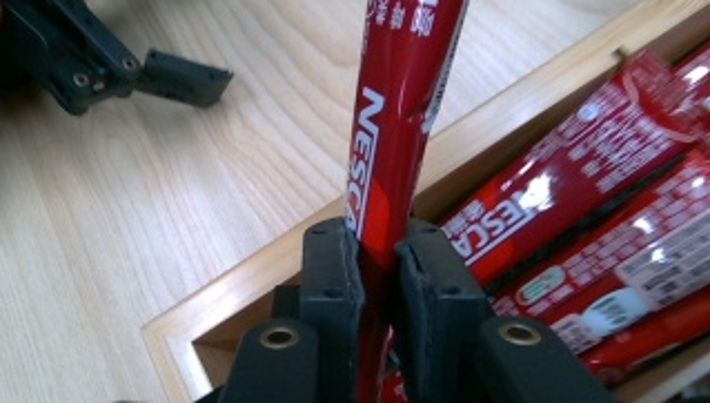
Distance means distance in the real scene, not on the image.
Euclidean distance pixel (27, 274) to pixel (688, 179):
26.4 cm
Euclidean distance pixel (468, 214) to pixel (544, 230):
2.0 cm
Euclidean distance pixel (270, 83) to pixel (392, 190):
17.3 cm
